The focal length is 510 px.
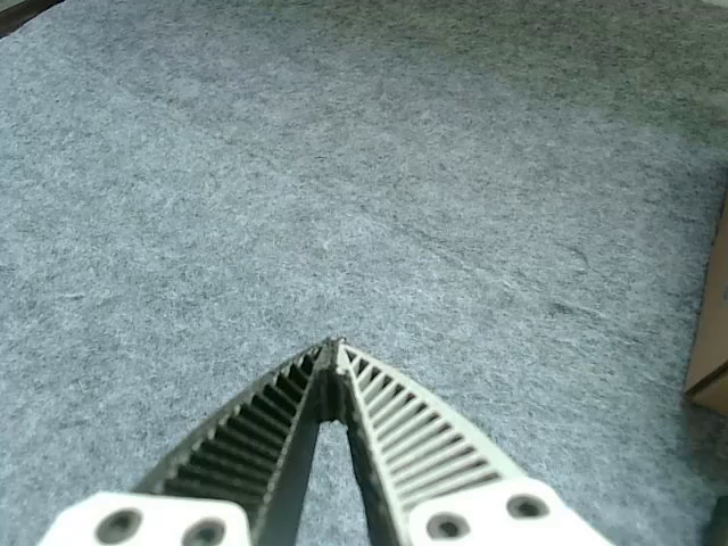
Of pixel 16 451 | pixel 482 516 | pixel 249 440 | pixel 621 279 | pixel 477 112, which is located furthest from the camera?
pixel 477 112

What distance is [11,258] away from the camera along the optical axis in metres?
0.262

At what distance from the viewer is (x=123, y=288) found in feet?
0.816

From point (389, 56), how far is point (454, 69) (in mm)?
45

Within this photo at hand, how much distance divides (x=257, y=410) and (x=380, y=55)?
30.4 centimetres

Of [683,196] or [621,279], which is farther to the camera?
[683,196]

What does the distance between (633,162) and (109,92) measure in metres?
0.324

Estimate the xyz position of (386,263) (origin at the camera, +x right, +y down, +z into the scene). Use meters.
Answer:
(0.011, -0.005, 0.250)

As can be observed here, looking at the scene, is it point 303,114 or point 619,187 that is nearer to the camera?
point 619,187

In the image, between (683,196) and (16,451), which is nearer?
(16,451)

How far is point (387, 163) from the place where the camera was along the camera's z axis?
0.952 ft

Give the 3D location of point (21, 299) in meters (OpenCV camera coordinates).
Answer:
(-0.165, 0.013, 0.247)

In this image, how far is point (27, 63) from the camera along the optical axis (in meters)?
0.362

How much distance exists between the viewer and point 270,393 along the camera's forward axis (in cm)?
10.9

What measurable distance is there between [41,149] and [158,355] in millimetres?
172

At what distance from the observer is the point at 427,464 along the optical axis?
0.294 ft

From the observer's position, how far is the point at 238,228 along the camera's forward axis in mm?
268

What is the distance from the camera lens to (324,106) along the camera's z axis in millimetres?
321

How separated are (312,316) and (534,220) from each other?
12.3cm

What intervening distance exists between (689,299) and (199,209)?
0.243 m

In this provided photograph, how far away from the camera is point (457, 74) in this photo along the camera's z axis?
333 millimetres

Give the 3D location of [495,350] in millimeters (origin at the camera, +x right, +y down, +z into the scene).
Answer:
(56, 33, 221)

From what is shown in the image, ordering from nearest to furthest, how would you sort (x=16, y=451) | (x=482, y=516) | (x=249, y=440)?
(x=482, y=516)
(x=249, y=440)
(x=16, y=451)
